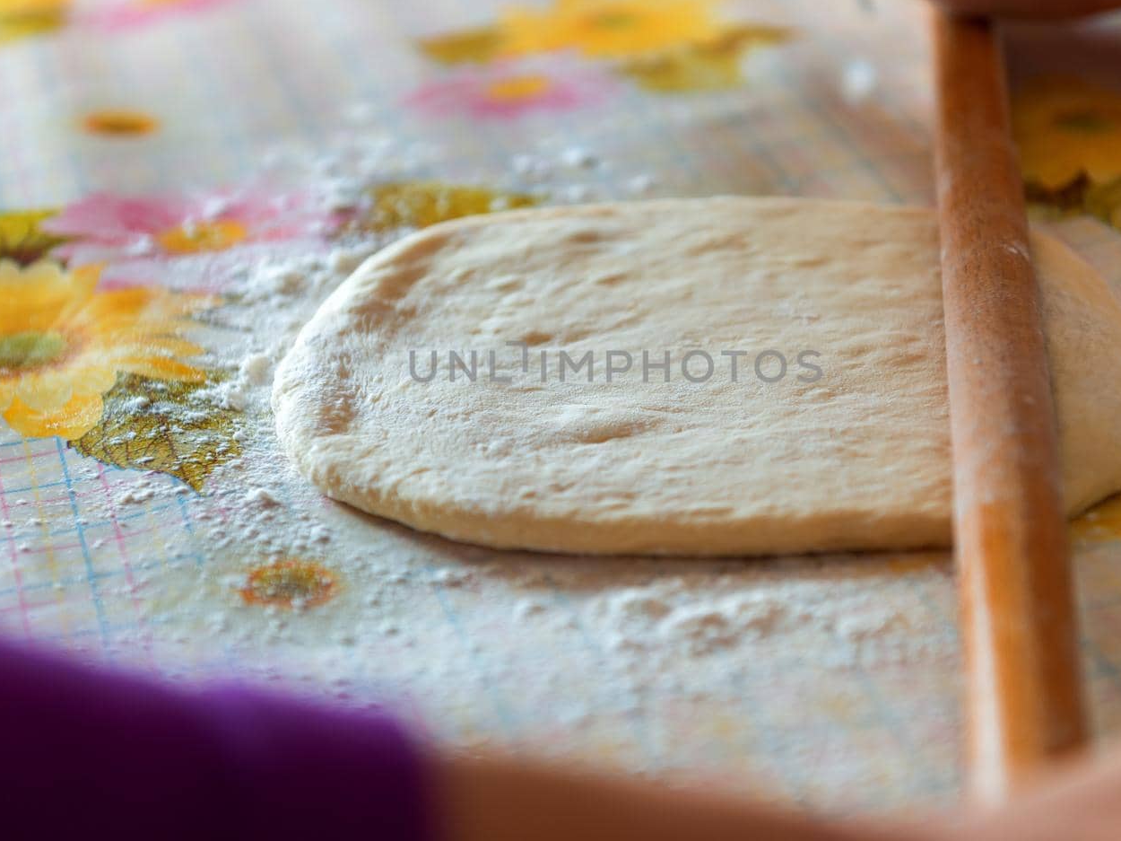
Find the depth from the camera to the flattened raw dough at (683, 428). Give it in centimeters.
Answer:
71.6 centimeters or so.
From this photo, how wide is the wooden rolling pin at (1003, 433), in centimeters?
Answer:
Around 3.5 centimeters, I'd say.
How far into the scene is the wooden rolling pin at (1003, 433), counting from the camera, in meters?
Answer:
It's about 0.660 meters away.
